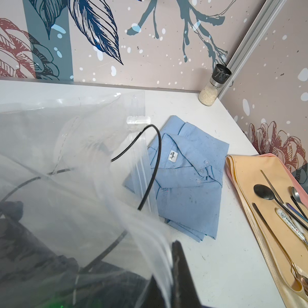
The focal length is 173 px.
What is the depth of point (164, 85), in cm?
66.5
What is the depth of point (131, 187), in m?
0.355
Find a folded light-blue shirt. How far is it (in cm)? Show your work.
Pixel: (187, 182)
Edge pixels: (156, 174), (222, 183)
Size in pixels = √((222 − 156)² + (183 − 174)²) = 67 px
Physical size ≈ 16.5 cm
Distance from the camera = focal length × physical size / size in pixels = 173 × 16.5 / 67 = 42.6 cm
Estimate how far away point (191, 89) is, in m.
0.744
